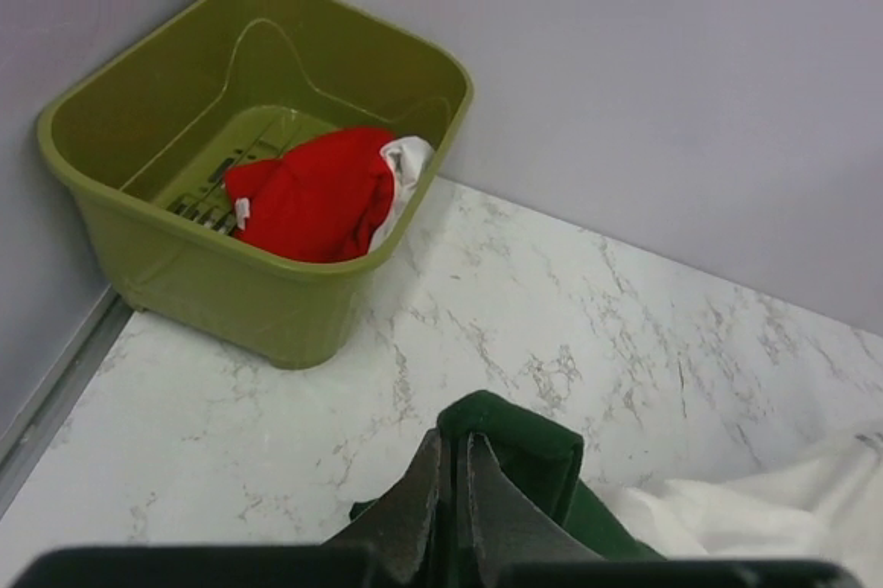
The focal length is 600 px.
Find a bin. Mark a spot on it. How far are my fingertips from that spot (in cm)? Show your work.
Where the fingertips would meet: at (455, 442), depth ≈ 14.9 cm
Bin: at (227, 291), depth ≈ 46.7 cm
Forward = object depth - fingertip depth = 46.7 - 14.9 = 31.8 cm
Right of the fingertips ≈ -18.3 cm
Down from the fingertips ≈ -7.8 cm
Total distance = √(forward² + right² + down²) = √(31.8² + (-18.3)² + (-7.8)²) = 37.5 cm
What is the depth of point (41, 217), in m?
0.47
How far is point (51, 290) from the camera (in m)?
0.50
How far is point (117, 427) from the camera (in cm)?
49.0
